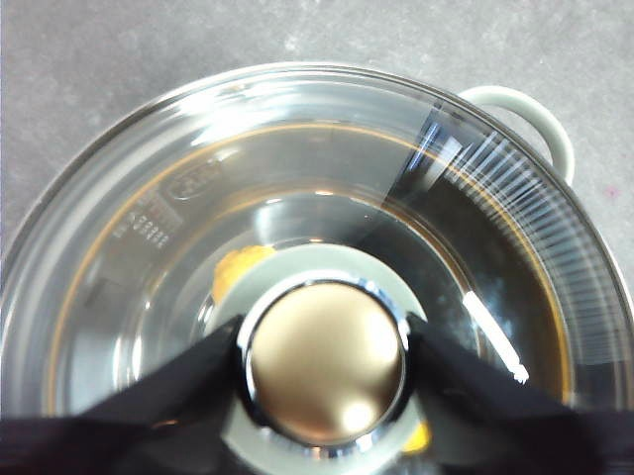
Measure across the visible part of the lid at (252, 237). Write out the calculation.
True size ≈ 21.1 cm
Edge pixels: (17, 240), (597, 234)
Size in pixels = sqrt((597 - 17)^2 + (240 - 234)^2) = 580 px
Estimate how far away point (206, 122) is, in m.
0.174
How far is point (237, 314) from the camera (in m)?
0.124
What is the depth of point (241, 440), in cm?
11.2
